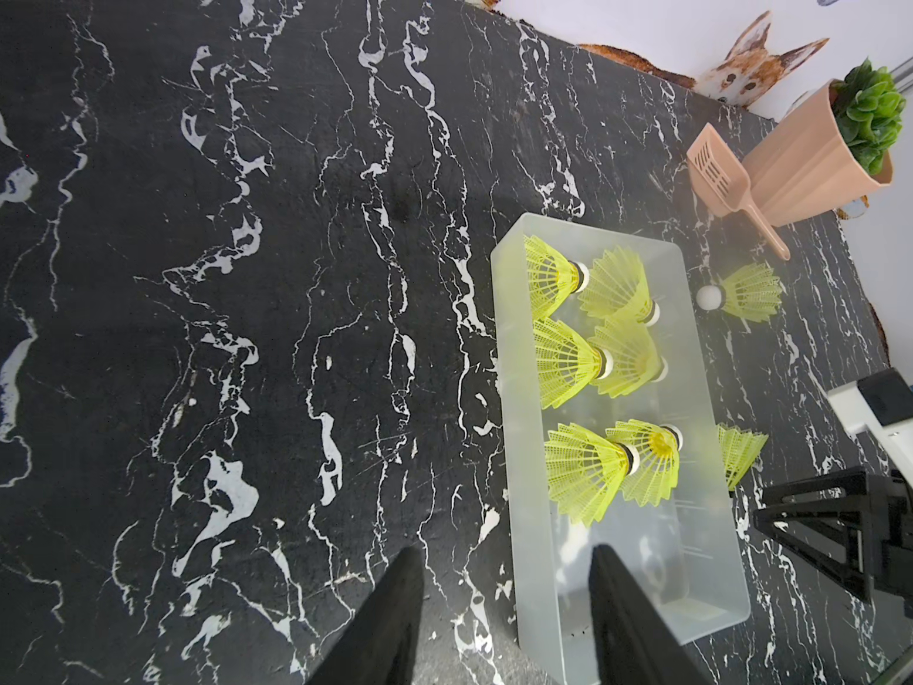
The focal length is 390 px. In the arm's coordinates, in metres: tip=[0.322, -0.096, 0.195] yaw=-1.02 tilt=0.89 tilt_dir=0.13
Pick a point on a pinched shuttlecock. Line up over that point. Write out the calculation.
Pinched shuttlecock: pixel (589, 463)
Where the gripper would land: (378, 515)
Gap right in the image ≈ 0.141 m
Gap up in the image ≈ 0.031 m
Image right, in the arm's axes = (cos(yaw), sin(yaw)) = (cos(-1.02), sin(-1.02)) = (0.523, -0.852)
Image up, in the arm's axes = (-sin(yaw), cos(yaw)) = (0.852, 0.523)
Move = gap right × image right + gap up × image up = 0.141 × (0.523, -0.852) + 0.031 × (0.852, 0.523) = (0.100, -0.104) m
New position = tip + move = (0.322, -0.096) + (0.100, -0.104) = (0.422, -0.200) m
Length of the move = √(0.100² + (-0.104)²) = 0.144 m
Already lined up (within 0.02 m)? 0.144 ≥ 0.02, so no
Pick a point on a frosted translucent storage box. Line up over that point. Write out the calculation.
Frosted translucent storage box: pixel (672, 541)
Where the gripper would land: (378, 515)
Gap right in the image ≈ 0.252 m
Gap up in the image ≈ -0.028 m
Image right, in the arm's axes = (cos(yaw), sin(yaw)) = (cos(-1.02), sin(-1.02)) = (0.523, -0.852)
Image up, in the arm's axes = (-sin(yaw), cos(yaw)) = (0.852, 0.523)
Move = gap right × image right + gap up × image up = 0.252 × (0.523, -0.852) + (-0.028) × (0.852, 0.523) = (0.108, -0.229) m
New position = tip + move = (0.322, -0.096) + (0.108, -0.229) = (0.430, -0.325) m
Length of the move = √(0.108² + (-0.229)²) = 0.253 m
Already lined up (within 0.02 m)? 0.253 ≥ 0.02, so no
